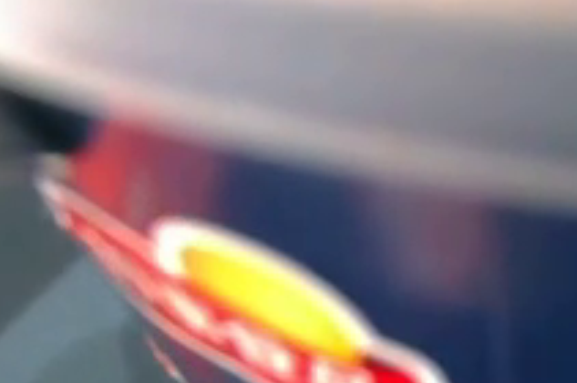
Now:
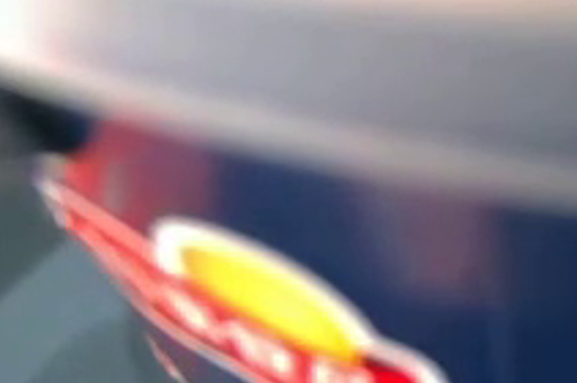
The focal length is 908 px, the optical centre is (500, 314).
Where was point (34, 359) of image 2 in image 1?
out of view
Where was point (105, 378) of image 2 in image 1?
out of view
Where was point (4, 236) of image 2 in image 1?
out of view
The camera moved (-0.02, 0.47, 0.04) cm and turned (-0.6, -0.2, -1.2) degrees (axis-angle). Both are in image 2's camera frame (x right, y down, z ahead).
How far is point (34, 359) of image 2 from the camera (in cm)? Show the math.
Same point in image 1: out of view, so can't triangulate
Depth by eye ~ 27.5 cm
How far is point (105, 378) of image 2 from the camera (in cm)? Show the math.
Same point in image 1: out of view, so can't triangulate
Depth by eye ~ 27.6 cm
